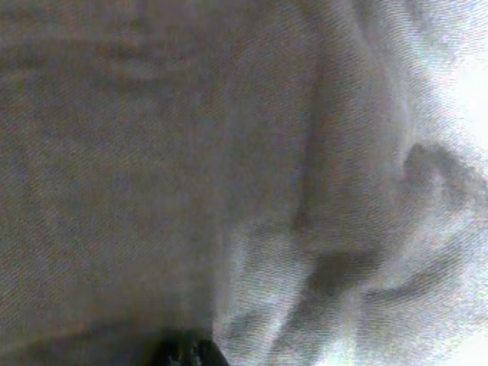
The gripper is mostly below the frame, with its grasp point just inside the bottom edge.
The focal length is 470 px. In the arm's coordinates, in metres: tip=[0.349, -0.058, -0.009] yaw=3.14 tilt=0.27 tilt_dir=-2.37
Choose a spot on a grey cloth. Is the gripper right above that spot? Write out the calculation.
Grey cloth: at (92, 145)
Spot straight below the gripper: (182, 363)
Error right in the picture ~ -0.016 m
Error up in the picture ~ 0.045 m
Picture right, in the arm's axes = (cos(yaw), sin(yaw)) = (cos(3.14), sin(3.14)) = (-1.000, 0.002)
Picture up, in the arm's axes = (-sin(yaw), cos(yaw)) = (-0.002, -1.000)
Move = error right * picture right + error up * picture up = -0.016 * (-1.000, 0.002) + 0.045 * (-0.002, -1.000) = (0.016, -0.045) m
Target = tip + move = (0.349, -0.058) + (0.016, -0.045) = (0.365, -0.103) m
Distance to move = sqrt(0.016**2 + (-0.045)**2) = 0.048 m
Lined up (within 0.02 m)? 0.048 >= 0.02, so no
